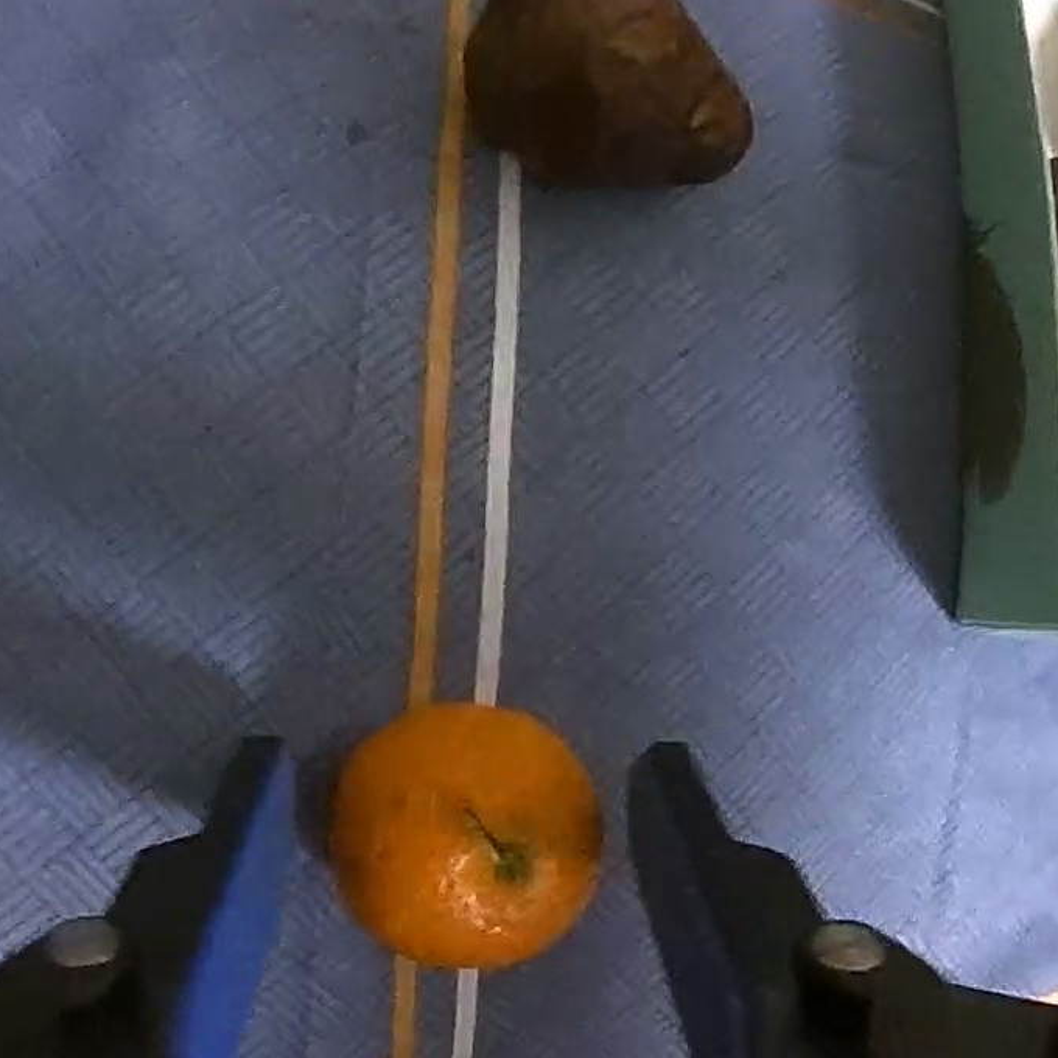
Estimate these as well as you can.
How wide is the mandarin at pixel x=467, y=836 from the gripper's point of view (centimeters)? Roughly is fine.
4 cm

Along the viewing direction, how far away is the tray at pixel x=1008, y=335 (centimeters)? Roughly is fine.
15 cm

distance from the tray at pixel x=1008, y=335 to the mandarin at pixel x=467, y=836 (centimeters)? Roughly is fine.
12 cm

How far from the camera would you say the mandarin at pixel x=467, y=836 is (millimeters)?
112 mm

